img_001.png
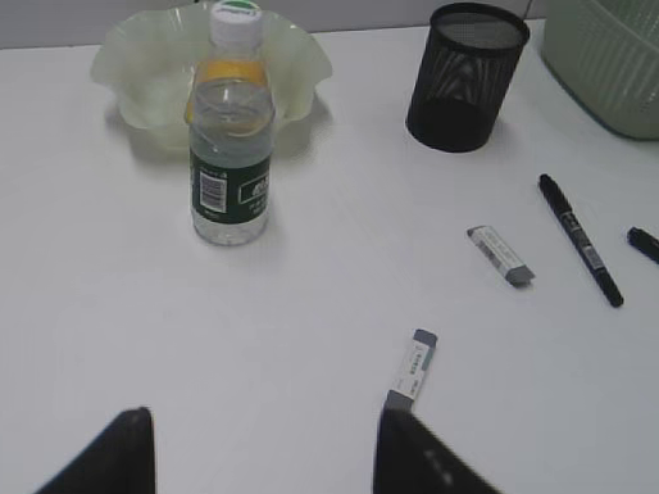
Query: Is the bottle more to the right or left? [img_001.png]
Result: Left
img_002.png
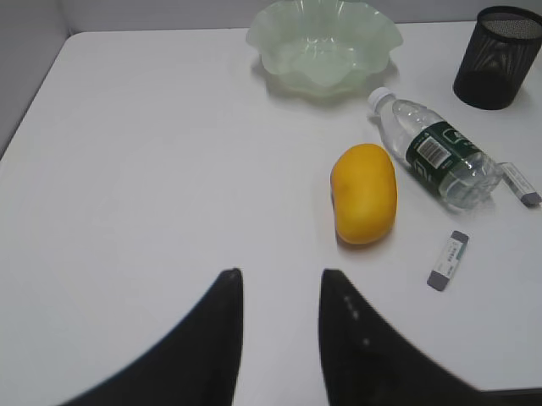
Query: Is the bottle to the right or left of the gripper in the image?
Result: Right
